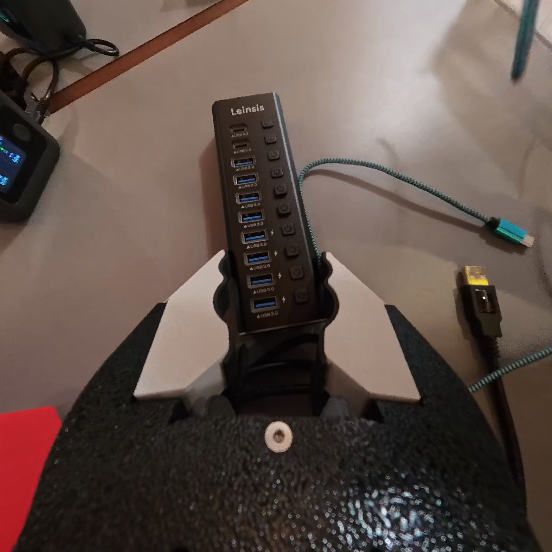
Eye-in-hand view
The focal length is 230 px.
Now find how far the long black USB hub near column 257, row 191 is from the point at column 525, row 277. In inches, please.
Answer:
It's about 7.1 in.
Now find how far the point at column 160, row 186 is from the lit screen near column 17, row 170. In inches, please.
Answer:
It's about 3.6 in.
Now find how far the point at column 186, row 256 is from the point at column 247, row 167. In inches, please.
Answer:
It's about 2.9 in.
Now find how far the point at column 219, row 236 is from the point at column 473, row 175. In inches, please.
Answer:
It's about 7.5 in.
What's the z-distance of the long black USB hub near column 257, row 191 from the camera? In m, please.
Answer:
Estimated at 0.146 m.
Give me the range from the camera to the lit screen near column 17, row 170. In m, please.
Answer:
Estimated at 0.159 m.
